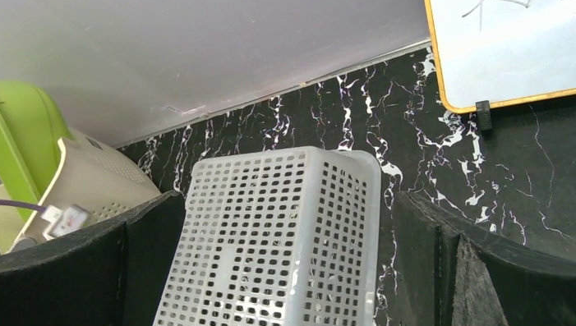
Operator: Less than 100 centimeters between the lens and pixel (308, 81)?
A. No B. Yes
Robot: B. Yes
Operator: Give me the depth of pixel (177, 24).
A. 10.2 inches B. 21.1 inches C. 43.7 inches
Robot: B. 21.1 inches
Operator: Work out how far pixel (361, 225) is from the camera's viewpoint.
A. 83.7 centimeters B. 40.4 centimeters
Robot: B. 40.4 centimeters
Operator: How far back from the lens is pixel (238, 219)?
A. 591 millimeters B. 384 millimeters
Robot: B. 384 millimeters
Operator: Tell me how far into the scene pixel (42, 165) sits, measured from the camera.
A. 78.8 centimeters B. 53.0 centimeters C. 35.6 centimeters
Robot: B. 53.0 centimeters
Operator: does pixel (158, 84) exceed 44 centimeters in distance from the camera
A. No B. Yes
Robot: B. Yes
